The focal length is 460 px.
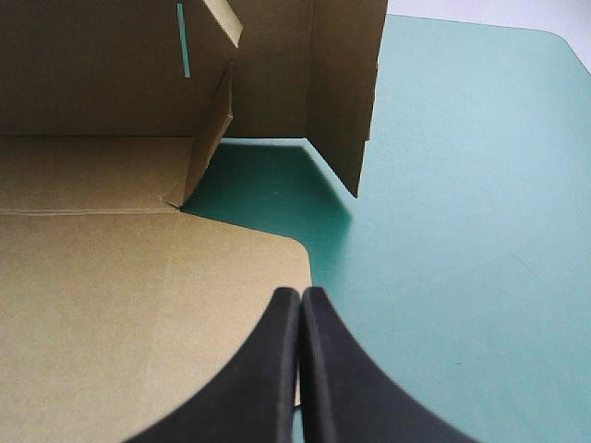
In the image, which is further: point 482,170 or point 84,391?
point 482,170

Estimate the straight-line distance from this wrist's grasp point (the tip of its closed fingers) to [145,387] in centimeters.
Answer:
15.2

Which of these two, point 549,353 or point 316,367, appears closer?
point 316,367

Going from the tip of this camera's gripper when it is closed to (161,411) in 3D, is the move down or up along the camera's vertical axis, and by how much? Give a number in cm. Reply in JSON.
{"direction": "down", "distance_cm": 7.3}

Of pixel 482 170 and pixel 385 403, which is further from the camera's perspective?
pixel 482 170

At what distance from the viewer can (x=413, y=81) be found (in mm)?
479

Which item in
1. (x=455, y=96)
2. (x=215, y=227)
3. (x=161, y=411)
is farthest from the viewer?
(x=455, y=96)

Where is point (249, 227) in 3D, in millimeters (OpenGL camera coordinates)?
(-31, -19, -320)

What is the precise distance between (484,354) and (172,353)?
0.177 m

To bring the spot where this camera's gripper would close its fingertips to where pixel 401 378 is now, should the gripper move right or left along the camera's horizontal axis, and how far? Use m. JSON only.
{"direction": "right", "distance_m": 0.057}

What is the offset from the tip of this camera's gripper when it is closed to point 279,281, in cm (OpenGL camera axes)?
(-1.1, -1.9, -16.4)

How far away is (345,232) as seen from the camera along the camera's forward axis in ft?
1.064

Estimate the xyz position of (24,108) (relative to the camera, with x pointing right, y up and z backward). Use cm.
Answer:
(-19.6, 6.7, -33.5)

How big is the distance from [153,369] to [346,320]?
11.2cm

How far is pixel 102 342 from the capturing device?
25.2 cm

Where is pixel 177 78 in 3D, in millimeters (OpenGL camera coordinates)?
(-83, 86, -326)

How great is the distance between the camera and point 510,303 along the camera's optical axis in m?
0.292

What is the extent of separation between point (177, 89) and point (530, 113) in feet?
1.103

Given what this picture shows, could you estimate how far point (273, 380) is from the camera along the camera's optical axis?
7.6cm

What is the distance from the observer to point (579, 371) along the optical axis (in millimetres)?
262

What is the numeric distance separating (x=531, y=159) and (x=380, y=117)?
0.134 meters

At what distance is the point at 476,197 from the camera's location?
14.13 inches

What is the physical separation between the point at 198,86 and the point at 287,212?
4.44 inches

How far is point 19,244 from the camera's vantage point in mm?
295

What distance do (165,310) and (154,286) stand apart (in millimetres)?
19

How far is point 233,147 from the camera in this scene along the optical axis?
0.382m

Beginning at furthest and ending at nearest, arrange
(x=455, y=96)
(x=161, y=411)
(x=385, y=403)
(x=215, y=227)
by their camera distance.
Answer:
(x=455, y=96), (x=215, y=227), (x=161, y=411), (x=385, y=403)
